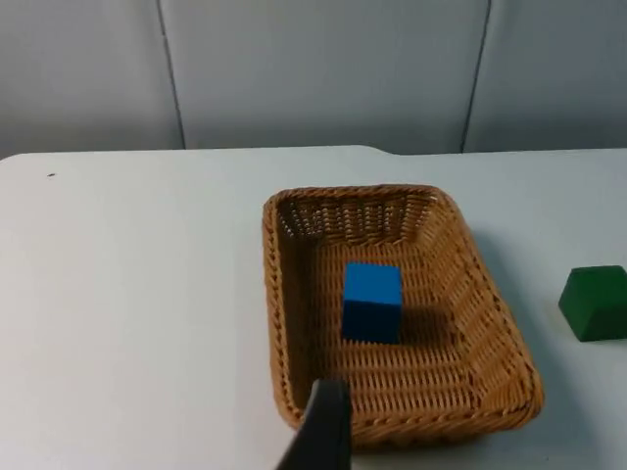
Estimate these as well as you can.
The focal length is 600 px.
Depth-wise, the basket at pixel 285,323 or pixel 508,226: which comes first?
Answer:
the basket at pixel 285,323
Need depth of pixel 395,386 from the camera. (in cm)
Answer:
51.1 cm
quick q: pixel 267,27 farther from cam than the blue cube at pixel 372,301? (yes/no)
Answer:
yes
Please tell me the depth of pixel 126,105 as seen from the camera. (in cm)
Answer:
81.7 cm
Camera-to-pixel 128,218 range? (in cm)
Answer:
69.4 cm
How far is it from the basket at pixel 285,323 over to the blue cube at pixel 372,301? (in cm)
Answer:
7.7 cm
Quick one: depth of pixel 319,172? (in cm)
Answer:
77.2 cm
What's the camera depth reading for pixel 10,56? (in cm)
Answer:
76.1 cm
